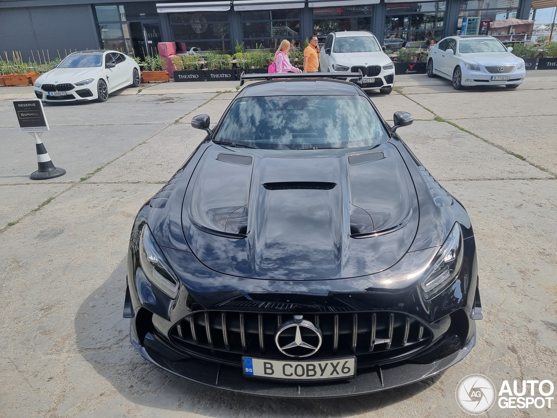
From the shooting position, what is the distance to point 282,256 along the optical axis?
2.09 metres

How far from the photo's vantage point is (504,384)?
90.4 inches

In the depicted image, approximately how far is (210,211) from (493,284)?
226 centimetres

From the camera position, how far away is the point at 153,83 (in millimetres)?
16703

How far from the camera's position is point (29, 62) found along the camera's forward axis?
62.9 ft

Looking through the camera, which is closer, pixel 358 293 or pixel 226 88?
pixel 358 293

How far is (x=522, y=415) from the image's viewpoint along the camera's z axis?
2119 millimetres

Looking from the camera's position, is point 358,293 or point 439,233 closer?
point 358,293

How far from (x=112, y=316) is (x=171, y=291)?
1.19 meters

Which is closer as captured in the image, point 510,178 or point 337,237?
point 337,237

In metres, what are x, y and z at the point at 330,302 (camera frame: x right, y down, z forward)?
(0.24, 0.43, 1.89)

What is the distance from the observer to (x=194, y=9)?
18.4 metres

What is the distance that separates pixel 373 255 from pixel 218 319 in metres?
0.84

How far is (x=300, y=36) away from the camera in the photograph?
19672 mm

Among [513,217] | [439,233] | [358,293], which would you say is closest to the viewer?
[358,293]

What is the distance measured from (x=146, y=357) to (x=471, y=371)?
1.84 metres

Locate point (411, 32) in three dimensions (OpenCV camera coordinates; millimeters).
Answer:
(6365, -8440, 19688)

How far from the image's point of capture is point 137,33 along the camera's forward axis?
2041 centimetres

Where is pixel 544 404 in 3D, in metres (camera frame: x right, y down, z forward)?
(1.40, 1.03, 2.16)

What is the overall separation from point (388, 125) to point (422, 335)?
2.24 m

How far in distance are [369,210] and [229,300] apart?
998mm

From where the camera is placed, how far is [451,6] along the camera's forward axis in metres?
19.2

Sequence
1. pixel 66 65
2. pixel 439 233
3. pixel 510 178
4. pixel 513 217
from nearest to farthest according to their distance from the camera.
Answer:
pixel 439 233 < pixel 513 217 < pixel 510 178 < pixel 66 65
